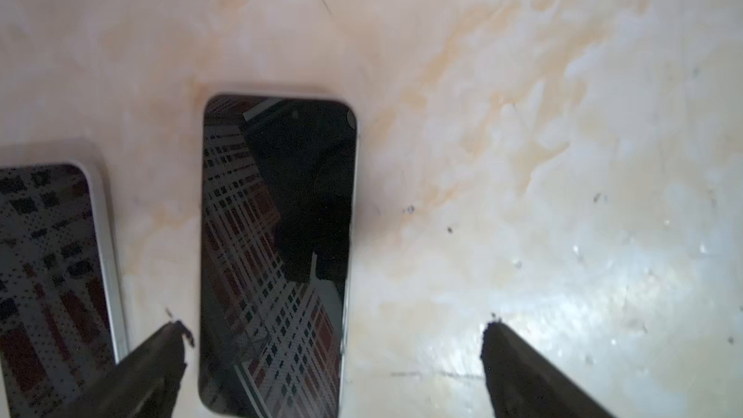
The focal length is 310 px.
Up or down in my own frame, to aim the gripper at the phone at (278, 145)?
up

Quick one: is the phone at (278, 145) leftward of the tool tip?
yes

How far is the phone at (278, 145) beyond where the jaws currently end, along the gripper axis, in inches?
2.5 in

